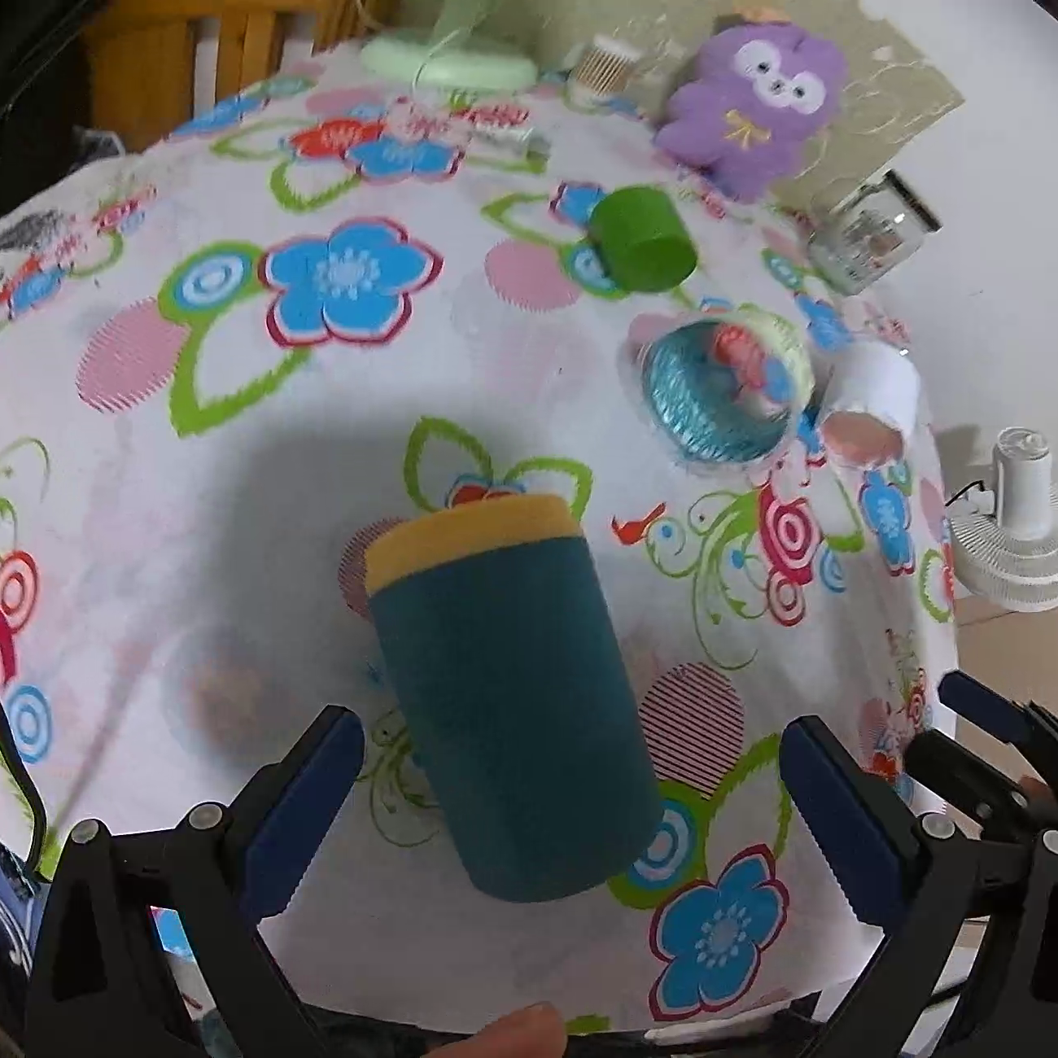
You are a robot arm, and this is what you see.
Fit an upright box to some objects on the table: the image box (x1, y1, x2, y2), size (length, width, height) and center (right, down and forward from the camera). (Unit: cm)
1. teal cylinder: [366, 496, 662, 903], [10.1, 5.7, 5.6], [-0.8, 5.0, 13.7] cm

